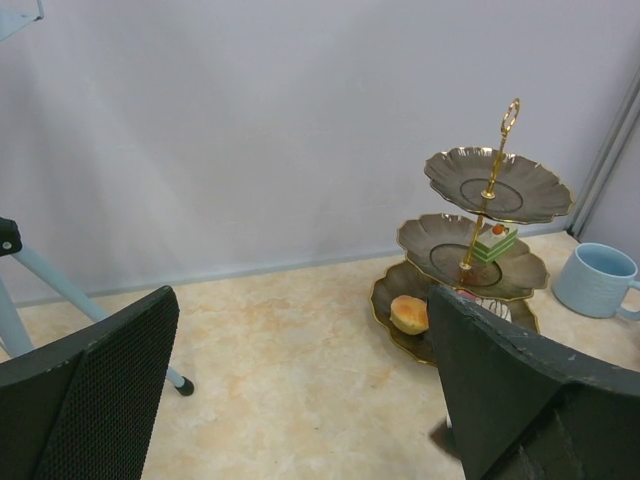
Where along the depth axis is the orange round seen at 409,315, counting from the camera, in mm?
633 millimetres
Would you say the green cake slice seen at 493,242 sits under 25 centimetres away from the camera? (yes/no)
no
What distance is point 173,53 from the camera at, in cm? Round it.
56 centimetres
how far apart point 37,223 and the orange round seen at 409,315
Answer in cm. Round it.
57 centimetres
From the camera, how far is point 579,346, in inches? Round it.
26 inches
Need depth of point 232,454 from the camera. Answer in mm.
491 millimetres
